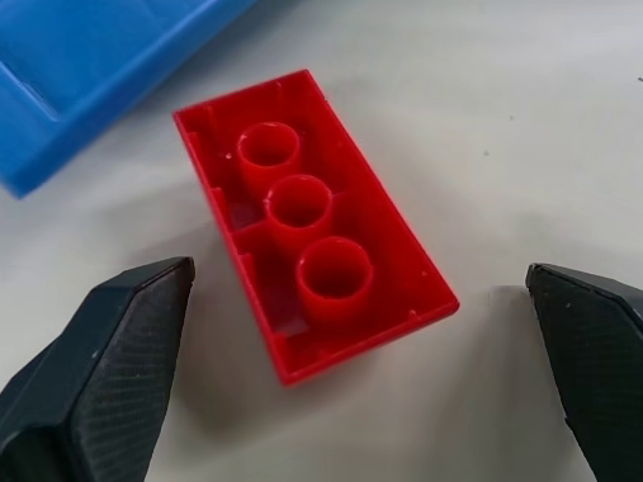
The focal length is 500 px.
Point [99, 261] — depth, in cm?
11.4
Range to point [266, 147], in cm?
10.2
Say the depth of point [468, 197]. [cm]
12.1
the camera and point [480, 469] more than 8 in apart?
No
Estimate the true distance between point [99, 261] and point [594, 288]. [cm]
10.1
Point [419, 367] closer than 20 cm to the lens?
Yes
